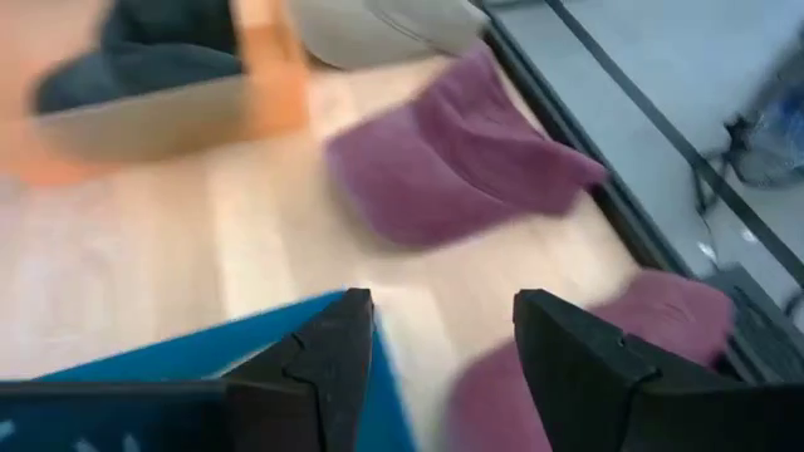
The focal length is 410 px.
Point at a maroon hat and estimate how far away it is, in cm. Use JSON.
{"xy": [445, 167], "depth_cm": 29.9}
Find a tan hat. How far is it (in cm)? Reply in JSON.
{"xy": [361, 33], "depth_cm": 40.9}
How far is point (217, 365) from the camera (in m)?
0.232
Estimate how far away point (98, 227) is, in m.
0.313
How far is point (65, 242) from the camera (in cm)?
30.6
